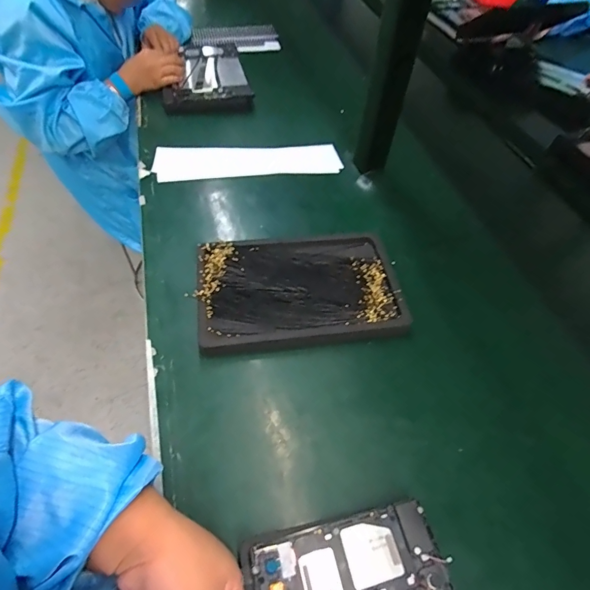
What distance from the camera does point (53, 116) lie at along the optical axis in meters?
0.685

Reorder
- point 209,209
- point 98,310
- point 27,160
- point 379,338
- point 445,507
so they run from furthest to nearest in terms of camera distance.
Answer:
1. point 27,160
2. point 98,310
3. point 209,209
4. point 379,338
5. point 445,507

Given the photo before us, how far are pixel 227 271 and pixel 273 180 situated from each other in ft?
0.700

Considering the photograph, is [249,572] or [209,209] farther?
[209,209]

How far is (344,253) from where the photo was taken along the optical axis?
1.690 feet

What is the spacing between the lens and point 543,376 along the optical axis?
0.424m

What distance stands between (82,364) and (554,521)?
4.152 ft

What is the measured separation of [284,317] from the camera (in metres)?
0.448

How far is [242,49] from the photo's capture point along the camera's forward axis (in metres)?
0.867

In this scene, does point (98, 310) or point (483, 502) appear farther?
point (98, 310)

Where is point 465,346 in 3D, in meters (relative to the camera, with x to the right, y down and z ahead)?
(0.201, 0.061, 0.450)

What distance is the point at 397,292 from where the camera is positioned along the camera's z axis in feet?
1.549

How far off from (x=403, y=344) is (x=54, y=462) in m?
0.351

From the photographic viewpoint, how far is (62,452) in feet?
0.873

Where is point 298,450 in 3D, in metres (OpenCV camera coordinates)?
(0.004, 0.152, 0.373)

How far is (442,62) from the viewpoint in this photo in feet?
3.365

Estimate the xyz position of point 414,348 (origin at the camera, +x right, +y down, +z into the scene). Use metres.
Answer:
(0.140, 0.063, 0.447)

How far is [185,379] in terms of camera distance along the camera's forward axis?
1.356 feet

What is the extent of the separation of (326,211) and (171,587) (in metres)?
0.476

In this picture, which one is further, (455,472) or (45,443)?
(455,472)

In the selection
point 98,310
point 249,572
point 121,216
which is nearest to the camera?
point 249,572

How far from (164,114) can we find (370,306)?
21.36 inches

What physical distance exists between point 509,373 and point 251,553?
0.323 metres
